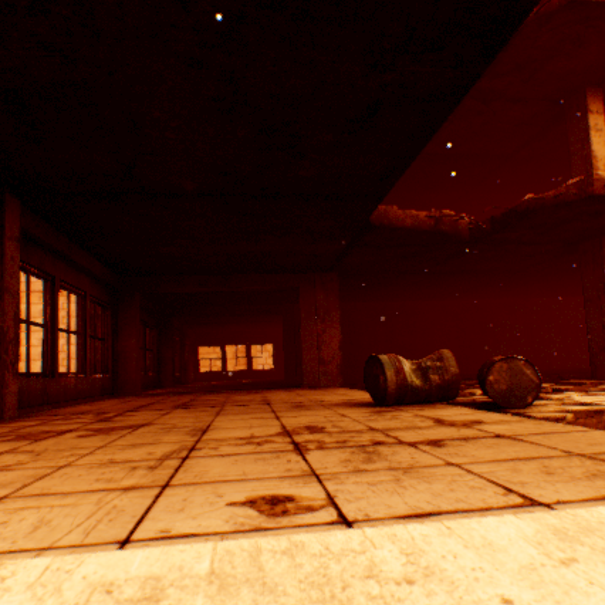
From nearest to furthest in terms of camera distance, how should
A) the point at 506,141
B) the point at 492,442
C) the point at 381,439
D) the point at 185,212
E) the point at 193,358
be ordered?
the point at 492,442 → the point at 381,439 → the point at 185,212 → the point at 506,141 → the point at 193,358

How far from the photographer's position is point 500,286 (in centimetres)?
1377

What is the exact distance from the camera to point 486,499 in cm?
130

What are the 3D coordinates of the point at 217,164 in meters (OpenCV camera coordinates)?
(-0.91, -1.48, 5.01)

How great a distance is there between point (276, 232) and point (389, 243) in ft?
7.39

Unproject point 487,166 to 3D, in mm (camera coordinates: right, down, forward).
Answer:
(5033, -3640, 12531)

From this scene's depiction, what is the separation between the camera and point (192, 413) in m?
4.60

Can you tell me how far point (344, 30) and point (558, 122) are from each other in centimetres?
935

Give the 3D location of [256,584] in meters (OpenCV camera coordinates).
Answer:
(-0.07, 0.45, 0.70)

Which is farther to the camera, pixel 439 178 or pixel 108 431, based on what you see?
pixel 439 178

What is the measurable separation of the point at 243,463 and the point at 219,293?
11155 mm

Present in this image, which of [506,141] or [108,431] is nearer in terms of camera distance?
[108,431]

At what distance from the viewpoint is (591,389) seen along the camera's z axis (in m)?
6.46

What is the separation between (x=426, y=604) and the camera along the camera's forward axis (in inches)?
24.1

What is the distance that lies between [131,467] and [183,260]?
7.41 meters

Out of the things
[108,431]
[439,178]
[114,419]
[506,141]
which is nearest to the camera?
[108,431]

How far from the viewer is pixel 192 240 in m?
7.77

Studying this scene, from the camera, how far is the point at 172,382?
14819mm

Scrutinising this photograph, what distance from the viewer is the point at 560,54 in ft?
27.0

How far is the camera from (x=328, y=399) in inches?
228

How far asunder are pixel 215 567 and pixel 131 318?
10.1 metres

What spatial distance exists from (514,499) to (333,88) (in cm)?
341

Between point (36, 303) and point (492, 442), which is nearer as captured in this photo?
point (492, 442)
